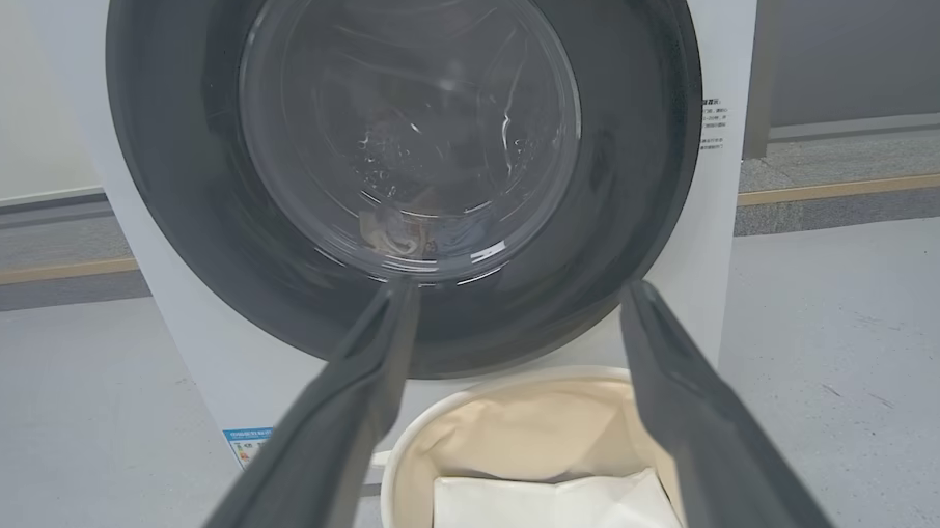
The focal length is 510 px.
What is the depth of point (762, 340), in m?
0.917
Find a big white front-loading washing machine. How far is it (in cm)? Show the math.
Position in the image: (402, 70)
Endpoints: (98, 168), (738, 168)
Span in the image = 738 − 98 = 640 px
Actual span ≈ 58.9 cm
Distance = focal length × actual span ÷ span in the image = 510 × 58.9 ÷ 640 = 46.9 cm
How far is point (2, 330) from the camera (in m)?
1.216
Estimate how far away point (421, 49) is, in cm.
44.0
